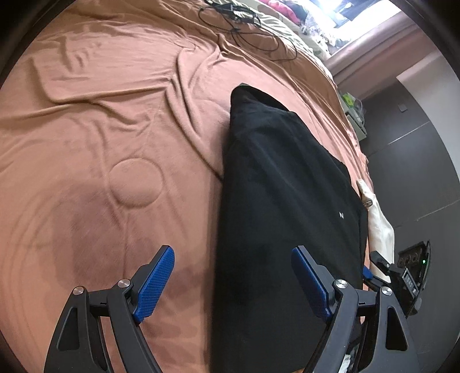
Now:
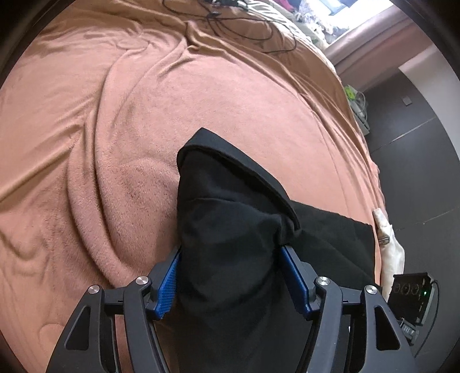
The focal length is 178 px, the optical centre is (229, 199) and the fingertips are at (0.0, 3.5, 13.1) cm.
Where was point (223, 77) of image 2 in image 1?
[244, 73]
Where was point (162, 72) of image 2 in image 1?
[210, 65]
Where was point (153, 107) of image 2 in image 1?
[208, 81]
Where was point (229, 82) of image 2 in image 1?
[248, 77]
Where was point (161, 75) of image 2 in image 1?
[209, 66]
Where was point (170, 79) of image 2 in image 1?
[214, 69]
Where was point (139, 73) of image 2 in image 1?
[196, 62]
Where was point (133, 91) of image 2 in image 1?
[197, 71]
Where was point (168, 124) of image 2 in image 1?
[217, 89]
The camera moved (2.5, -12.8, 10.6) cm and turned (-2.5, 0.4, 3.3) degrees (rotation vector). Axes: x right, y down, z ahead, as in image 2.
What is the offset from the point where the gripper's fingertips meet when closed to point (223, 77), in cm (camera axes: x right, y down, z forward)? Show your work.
Match in image 1: (244, 73)
Lens distortion: too large to triangulate
Depth by eye ≈ 22.2 cm
Right of the camera ≈ -0.9 cm
Down from the camera ≈ -18.5 cm
Offset = (right, down, depth) − fingertips = (-0.9, -18.5, 22.2) − (0.0, 3.5, 13.1) = (-0.9, -22.0, 9.1) cm
Would the fingertips close on that exact spot? no
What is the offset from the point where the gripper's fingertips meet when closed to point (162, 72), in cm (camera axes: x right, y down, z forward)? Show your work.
Match in image 1: (210, 65)
Lens distortion: too large to triangulate
Depth by eye ≈ 16.9 cm
Right of the camera ≈ -8.4 cm
Down from the camera ≈ -15.9 cm
Offset = (right, down, depth) − fingertips = (-8.4, -15.9, 16.9) − (0.0, 3.5, 13.1) = (-8.4, -19.4, 3.8) cm
Would the fingertips close on that exact spot? no
